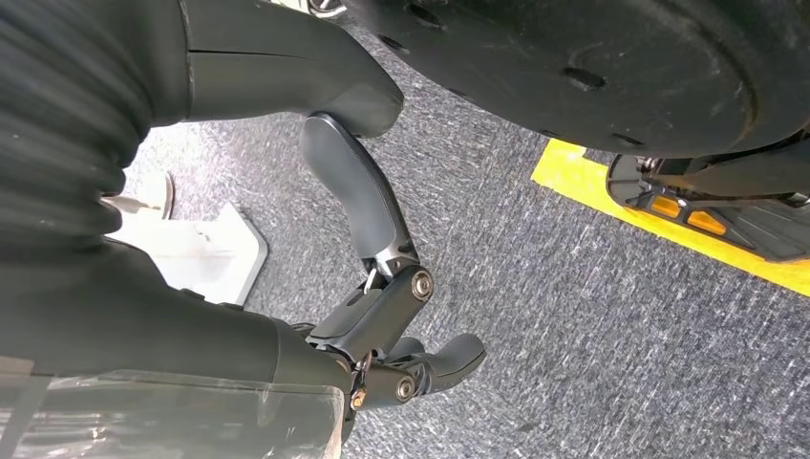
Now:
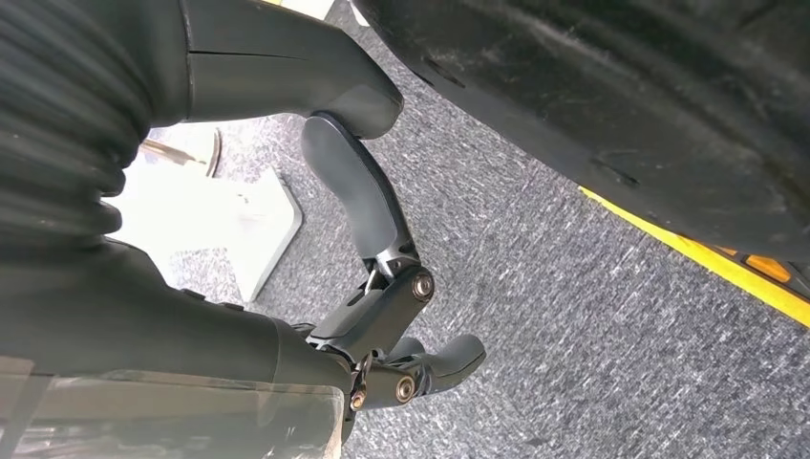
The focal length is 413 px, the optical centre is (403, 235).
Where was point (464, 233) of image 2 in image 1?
[430, 238]
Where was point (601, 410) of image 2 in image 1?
[583, 384]
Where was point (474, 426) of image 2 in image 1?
[465, 424]
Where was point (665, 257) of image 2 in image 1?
[618, 230]
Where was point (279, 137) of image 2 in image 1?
[234, 172]
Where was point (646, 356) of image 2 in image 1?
[615, 325]
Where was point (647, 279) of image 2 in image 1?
[605, 253]
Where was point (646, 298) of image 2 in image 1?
[607, 271]
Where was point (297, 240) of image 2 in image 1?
[265, 271]
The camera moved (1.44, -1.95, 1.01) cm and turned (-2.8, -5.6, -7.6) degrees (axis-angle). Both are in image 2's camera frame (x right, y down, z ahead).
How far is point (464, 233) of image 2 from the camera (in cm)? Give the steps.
Same point in image 1: (430, 238)
Lens distortion: small
Corrected for the turn = (430, 238) rotated by (2.8, 5.6, 7.6) degrees = (472, 224)
Disparity in y = 224 − 233 = -9 px, too small to triangulate
Estimated depth ≈ 81.0 cm
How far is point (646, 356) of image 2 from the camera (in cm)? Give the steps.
Same point in image 1: (615, 325)
Lens distortion: small
Corrected for the turn = (615, 325) rotated by (2.8, 5.6, 7.6) degrees = (652, 340)
Disparity in y = 340 − 356 = -16 px
Pixels from centre = 340 − 235 = 105 px
Depth = (focal length × move down − pixels from centre × move ahead) / disparity = (413 × (-1.95) − 105 × 1.01) / (-16) = (-805.35 − 106.05) / (-16) = -911.4 / (-16) = 57.0 cm
